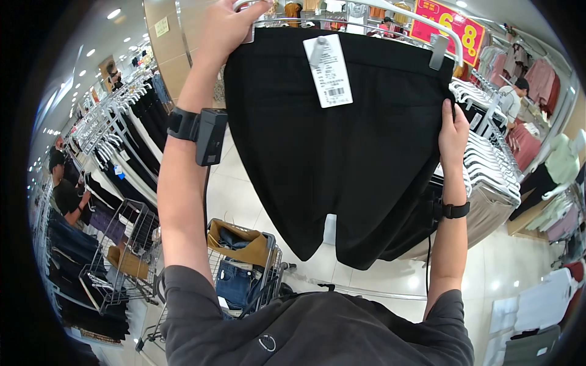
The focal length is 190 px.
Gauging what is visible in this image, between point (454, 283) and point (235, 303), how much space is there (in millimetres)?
935

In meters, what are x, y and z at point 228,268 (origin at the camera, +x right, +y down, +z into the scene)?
(-0.462, 0.428, 0.868)

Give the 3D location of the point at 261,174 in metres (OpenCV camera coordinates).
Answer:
(-0.108, -0.031, 0.375)

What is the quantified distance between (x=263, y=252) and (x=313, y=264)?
0.79 metres

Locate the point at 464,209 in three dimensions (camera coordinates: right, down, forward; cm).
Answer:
(28.3, 3.8, 26.8)

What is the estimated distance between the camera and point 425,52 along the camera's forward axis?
18.3 cm

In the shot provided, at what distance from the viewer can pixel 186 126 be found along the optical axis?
17.6cm

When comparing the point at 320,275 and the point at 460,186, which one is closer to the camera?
the point at 460,186

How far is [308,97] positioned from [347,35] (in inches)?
4.23

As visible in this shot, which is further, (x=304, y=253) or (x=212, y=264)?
(x=212, y=264)

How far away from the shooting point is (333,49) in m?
0.19

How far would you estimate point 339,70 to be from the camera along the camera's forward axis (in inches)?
8.46

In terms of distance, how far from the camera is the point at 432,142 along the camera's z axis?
11.38 inches

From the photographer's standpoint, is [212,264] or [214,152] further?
[212,264]

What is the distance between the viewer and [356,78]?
0.733 feet

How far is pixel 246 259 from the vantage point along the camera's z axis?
29.16 inches

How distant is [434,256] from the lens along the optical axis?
31.4 centimetres

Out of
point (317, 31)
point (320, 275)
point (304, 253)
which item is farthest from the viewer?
point (320, 275)

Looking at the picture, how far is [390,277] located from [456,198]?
59.80 inches

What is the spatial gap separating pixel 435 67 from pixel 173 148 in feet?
1.26

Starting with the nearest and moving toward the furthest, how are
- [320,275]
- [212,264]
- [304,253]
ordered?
[304,253] → [212,264] → [320,275]

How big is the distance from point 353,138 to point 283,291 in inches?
53.34

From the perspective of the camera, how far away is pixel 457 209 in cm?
26.8
